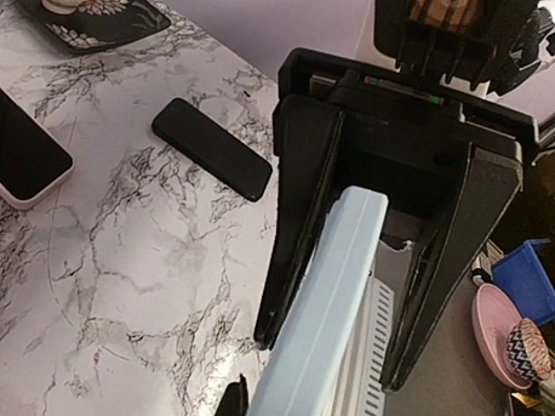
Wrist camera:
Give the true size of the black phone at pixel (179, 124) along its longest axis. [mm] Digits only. 145
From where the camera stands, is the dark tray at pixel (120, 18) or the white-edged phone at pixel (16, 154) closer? white-edged phone
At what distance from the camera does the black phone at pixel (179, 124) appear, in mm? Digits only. 447
